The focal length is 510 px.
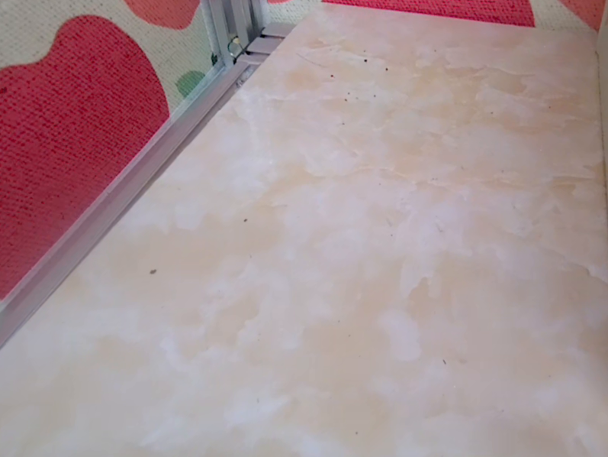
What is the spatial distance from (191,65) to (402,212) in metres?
0.260

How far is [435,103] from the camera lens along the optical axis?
326mm

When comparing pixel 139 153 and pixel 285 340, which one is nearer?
pixel 285 340

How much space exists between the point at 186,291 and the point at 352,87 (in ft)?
0.590

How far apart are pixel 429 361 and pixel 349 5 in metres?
0.334

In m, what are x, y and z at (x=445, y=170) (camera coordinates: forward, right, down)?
(0.277, 0.080, -0.030)

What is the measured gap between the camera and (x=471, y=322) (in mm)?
205

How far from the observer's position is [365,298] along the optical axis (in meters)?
0.222

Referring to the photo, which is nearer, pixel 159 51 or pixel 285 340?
pixel 285 340

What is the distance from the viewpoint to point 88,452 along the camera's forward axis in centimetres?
19.1

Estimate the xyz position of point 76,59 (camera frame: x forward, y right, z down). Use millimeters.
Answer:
(344, -133, -94)

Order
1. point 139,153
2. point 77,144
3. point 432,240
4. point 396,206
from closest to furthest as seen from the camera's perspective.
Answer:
point 432,240 < point 396,206 < point 77,144 < point 139,153

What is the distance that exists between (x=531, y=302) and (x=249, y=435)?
0.126 m

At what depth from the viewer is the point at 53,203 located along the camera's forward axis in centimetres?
34.1

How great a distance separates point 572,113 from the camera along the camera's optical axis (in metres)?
0.300

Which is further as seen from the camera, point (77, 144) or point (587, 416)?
point (77, 144)

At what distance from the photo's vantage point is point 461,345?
197mm

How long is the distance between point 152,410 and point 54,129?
19.9 cm

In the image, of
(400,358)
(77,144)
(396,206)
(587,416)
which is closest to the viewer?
(587,416)

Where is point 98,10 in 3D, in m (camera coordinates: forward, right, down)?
(0.354, -0.123, -0.125)

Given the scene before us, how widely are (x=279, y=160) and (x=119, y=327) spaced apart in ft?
0.400

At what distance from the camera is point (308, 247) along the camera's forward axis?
24.9 centimetres

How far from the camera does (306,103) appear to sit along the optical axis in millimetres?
343
